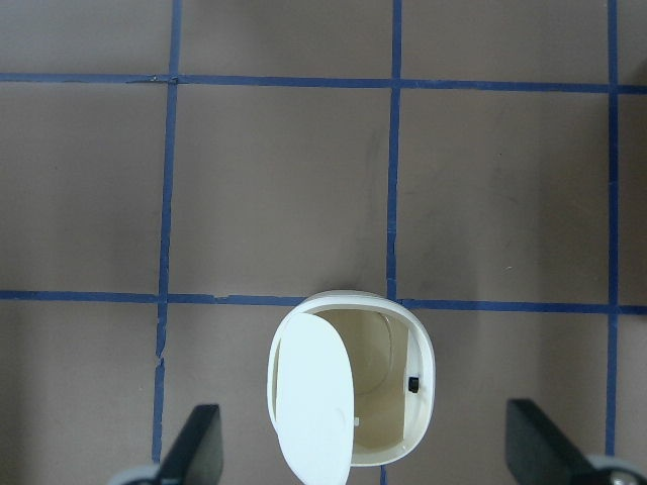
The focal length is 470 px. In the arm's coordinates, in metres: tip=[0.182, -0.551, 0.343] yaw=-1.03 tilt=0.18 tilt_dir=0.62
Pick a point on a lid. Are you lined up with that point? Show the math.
Lid: at (315, 419)
Going straight down, the gripper lands at: (343, 325)
Error right in the picture ≈ -0.025 m
Error up in the picture ≈ -0.063 m
Picture right, in the arm's axes = (cos(yaw), sin(yaw)) = (cos(-1.03), sin(-1.03)) = (0.515, -0.857)
Picture up, in the arm's axes = (-sin(yaw), cos(yaw)) = (0.857, 0.515)
Move = error right * picture right + error up * picture up = -0.025 * (0.515, -0.857) + (-0.063) * (0.857, 0.515) = (-0.067, -0.011) m
Goal = tip + move = (0.182, -0.551) + (-0.067, -0.011) = (0.115, -0.562) m
Distance to move = sqrt((-0.067)^2 + (-0.011)^2) = 0.068 m
Lined up (within 0.02 m)? 0.068 >= 0.02, so no
